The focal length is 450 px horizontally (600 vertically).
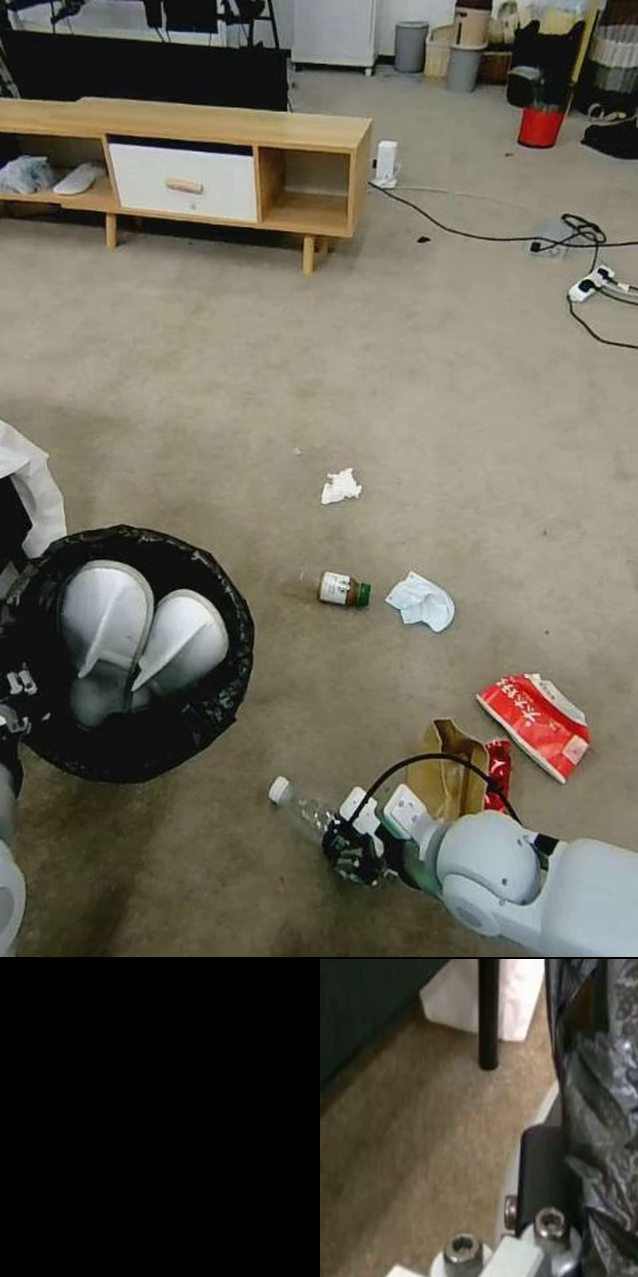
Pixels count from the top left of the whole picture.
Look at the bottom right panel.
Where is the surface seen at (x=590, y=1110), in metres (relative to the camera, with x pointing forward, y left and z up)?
(0.098, -0.025, 0.001)

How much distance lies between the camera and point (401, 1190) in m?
0.487

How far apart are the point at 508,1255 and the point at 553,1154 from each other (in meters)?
0.032

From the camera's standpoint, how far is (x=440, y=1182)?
1.609ft

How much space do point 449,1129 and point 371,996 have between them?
0.218 metres

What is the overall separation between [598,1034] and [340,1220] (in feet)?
1.368

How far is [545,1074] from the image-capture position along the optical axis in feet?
1.812

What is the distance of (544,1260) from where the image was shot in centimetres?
8.5

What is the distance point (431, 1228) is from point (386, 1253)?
4.6 cm

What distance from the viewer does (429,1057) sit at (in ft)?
1.865

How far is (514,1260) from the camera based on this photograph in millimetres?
85

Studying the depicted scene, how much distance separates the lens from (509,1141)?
1.681 ft

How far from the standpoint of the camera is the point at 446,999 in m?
0.535

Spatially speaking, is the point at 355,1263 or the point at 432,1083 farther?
the point at 432,1083

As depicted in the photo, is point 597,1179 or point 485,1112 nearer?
point 597,1179

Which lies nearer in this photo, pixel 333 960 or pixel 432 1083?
pixel 333 960

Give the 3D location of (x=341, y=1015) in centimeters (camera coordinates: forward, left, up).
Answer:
(30.4, 8.8, 5.0)
